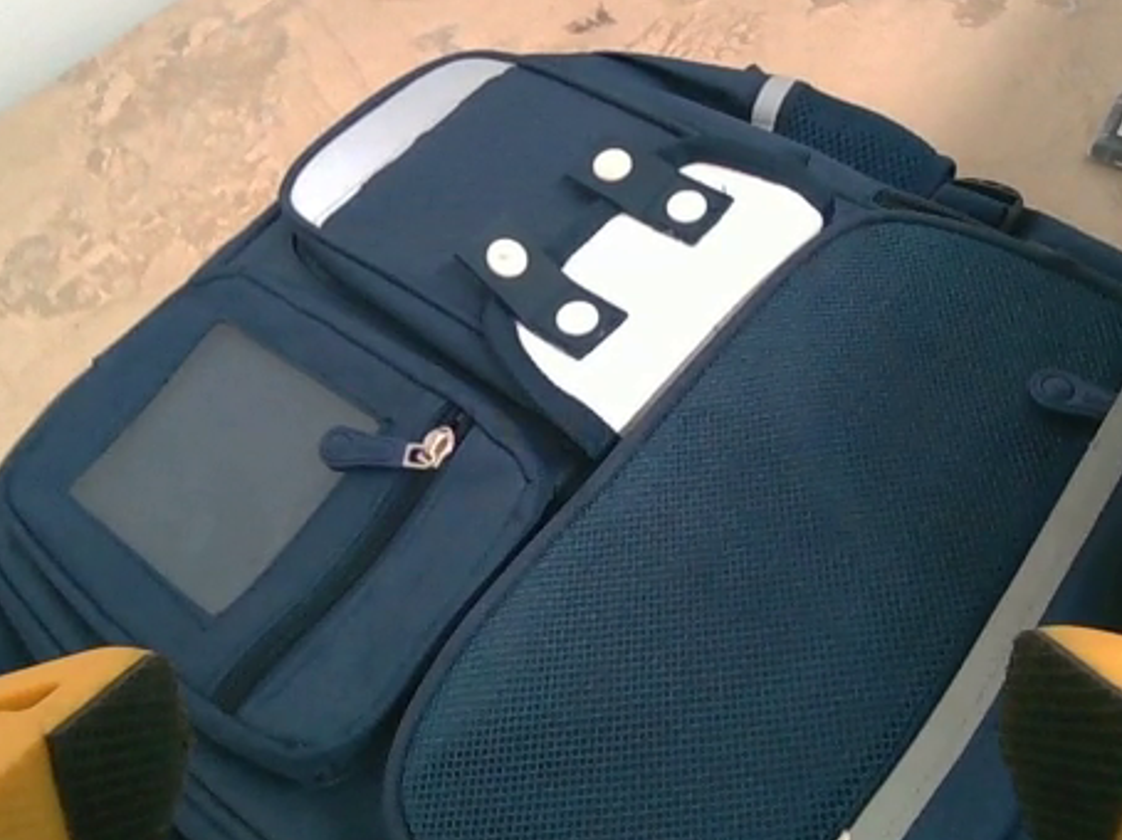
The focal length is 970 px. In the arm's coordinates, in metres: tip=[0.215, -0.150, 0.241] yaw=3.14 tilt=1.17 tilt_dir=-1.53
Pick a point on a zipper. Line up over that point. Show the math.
Zipper: at (421, 458)
Spot straight below the gripper: below the image
Error right in the image ≈ -0.067 m
Error up in the image ≈ 0.133 m
Image right, in the arm's axes = (cos(yaw), sin(yaw)) = (cos(3.14), sin(3.14)) = (-1.000, 0.002)
Image up, in the arm's axes = (-sin(yaw), cos(yaw)) = (-0.002, -1.000)
Move = error right × image right + error up × image up = -0.067 × (-1.000, 0.002) + 0.133 × (-0.002, -1.000) = (0.067, -0.133) m
Goal = tip + move = (0.215, -0.150) + (0.067, -0.133) = (0.282, -0.283) m
Distance to move = √(0.067² + (-0.133)²) = 0.149 m
Already lined up (within 0.02 m)? 0.149 ≥ 0.02, so no
